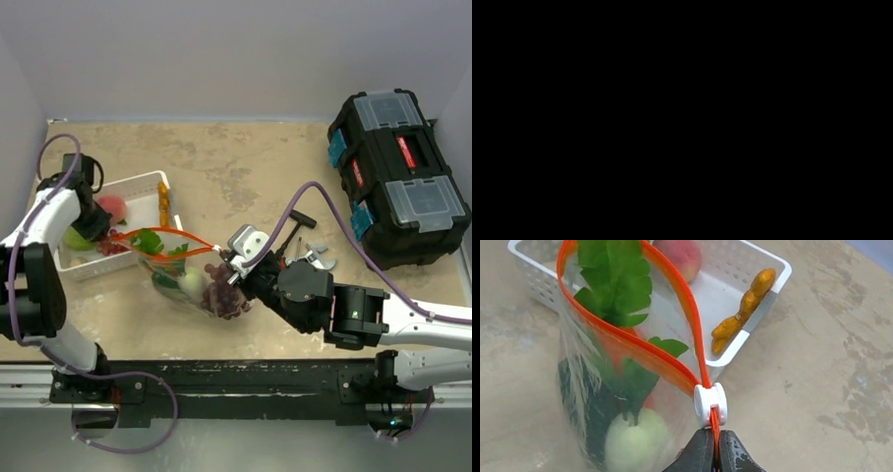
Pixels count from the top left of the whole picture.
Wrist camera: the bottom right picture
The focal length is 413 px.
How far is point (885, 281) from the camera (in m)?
0.708
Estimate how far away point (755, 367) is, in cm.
53.8
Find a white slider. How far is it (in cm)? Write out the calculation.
Position in the image: (710, 402)
Edges: (695, 406), (726, 402)
Span in pixels = √((726 − 695)² + (406 − 402)²) = 31 px
Real span ≈ 1.1 cm
Depth = focal length × real span ÷ span in pixels = 413 × 1.1 ÷ 31 = 14.7 cm
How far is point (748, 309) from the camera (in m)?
0.490
